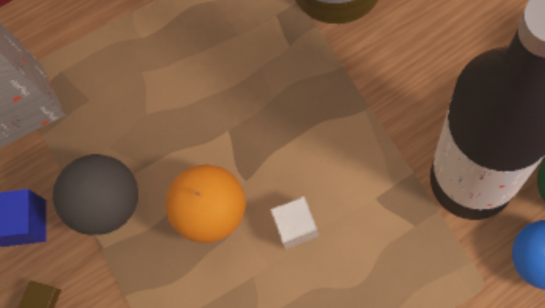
Query: Which of the two, the cube at pixel (294, 222) or the spot at pixel (514, 120), is further from the camera?
Result: cube at pixel (294, 222)
Query: Please report the distance between the lens and the spot at pixel (171, 189). (in inches) No need to be exact. Just the number.
Result: 25
Query: When you look at this photo, can you tell me which of the two, the spot at pixel (504, 98) or the spot at pixel (493, 269), is positioned farther away from the camera that took it?
Result: spot at pixel (493, 269)
Query: Say the depth of the block at pixel (36, 305). (in inches) No need to be exact. Just the number.
Result: 26
Query: Report the depth value at the spot at pixel (66, 203). (in inches) No need to be exact. Just the number.
Result: 25
Query: I need to know if the spot at pixel (7, 205) is closer than 52 inches to the camera. Yes or no?
Result: Yes
Query: How far away does the spot at pixel (79, 101) sit from the point where this was shot? (in inches) No need to be exact. Just the number.
Result: 28
